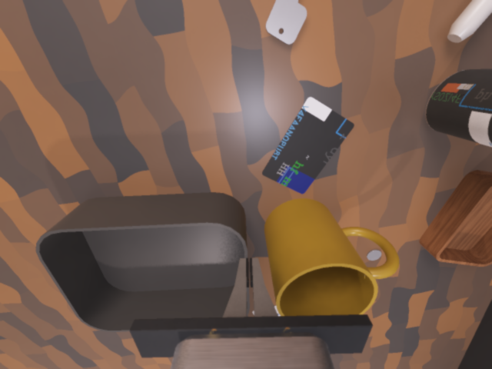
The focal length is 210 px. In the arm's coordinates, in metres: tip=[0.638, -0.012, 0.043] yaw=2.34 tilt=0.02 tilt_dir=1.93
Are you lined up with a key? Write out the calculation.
Key: at (286, 20)
Spot straight below the gripper: (245, 194)
Gap right in the image ≈ 0.035 m
Gap up in the image ≈ 0.153 m
Image right, in the arm's axes = (cos(yaw), sin(yaw)) = (cos(2.34), sin(2.34)) = (-0.696, 0.718)
Image up, in the arm's axes = (-sin(yaw), cos(yaw)) = (-0.718, -0.696)
Move = gap right * image right + gap up * image up = 0.035 * (-0.696, 0.718) + 0.153 * (-0.718, -0.696) = (-0.134, -0.081) m
New position = tip + move = (0.638, -0.012) + (-0.134, -0.081) = (0.504, -0.093) m
Length of the move = sqrt((-0.134)^2 + (-0.081)^2) = 0.157 m
Lined up (within 0.02 m)? 0.157 >= 0.02, so no
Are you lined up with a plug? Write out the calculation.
Plug: at (470, 20)
Spot straight below the gripper: (245, 194)
Gap right in the image ≈ 0.168 m
Gap up in the image ≈ 0.148 m
Image right, in the arm's axes = (cos(yaw), sin(yaw)) = (cos(2.34), sin(2.34)) = (-0.696, 0.718)
Image up, in the arm's axes = (-sin(yaw), cos(yaw)) = (-0.718, -0.696)
Move = gap right * image right + gap up * image up = 0.168 * (-0.696, 0.718) + 0.148 * (-0.718, -0.696) = (-0.223, 0.018) m
New position = tip + move = (0.638, -0.012) + (-0.223, 0.018) = (0.415, 0.006) m
Length of the move = sqrt((-0.223)^2 + 0.018^2) = 0.224 m
Lined up (within 0.02 m)? 0.224 >= 0.02, so no
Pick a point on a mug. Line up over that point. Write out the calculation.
Mug: at (317, 246)
Spot straight below the gripper: (245, 194)
Gap right in the image ≈ 0.056 m
Gap up in the image ≈ -0.008 m
Image right, in the arm's axes = (cos(yaw), sin(yaw)) = (cos(2.34), sin(2.34)) = (-0.696, 0.718)
Image up, in the arm's axes = (-sin(yaw), cos(yaw)) = (-0.718, -0.696)
Move = gap right * image right + gap up * image up = 0.056 * (-0.696, 0.718) + (-0.008) * (-0.718, -0.696) = (-0.033, 0.046) m
New position = tip + move = (0.638, -0.012) + (-0.033, 0.046) = (0.605, 0.034) m
Length of the move = sqrt((-0.033)^2 + 0.046^2) = 0.057 m
Lined up already (within 0.02 m)? 0.057 >= 0.02, so no
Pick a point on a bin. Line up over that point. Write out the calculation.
Bin: at (147, 258)
Spot straight below the gripper: (245, 194)
Gap right in the image ≈ -0.127 m
Gap up in the image ≈ -0.086 m
Image right, in the arm's axes = (cos(yaw), sin(yaw)) = (cos(2.34), sin(2.34)) = (-0.696, 0.718)
Image up, in the arm's axes = (-sin(yaw), cos(yaw)) = (-0.718, -0.696)
Move = gap right * image right + gap up * image up = -0.127 * (-0.696, 0.718) + (-0.086) * (-0.718, -0.696) = (0.150, -0.031) m
New position = tip + move = (0.638, -0.012) + (0.150, -0.031) = (0.788, -0.043) m
Length of the move = sqrt(0.150^2 + (-0.031)^2) = 0.153 m
Lined up already (within 0.02 m)? 0.153 >= 0.02, so no
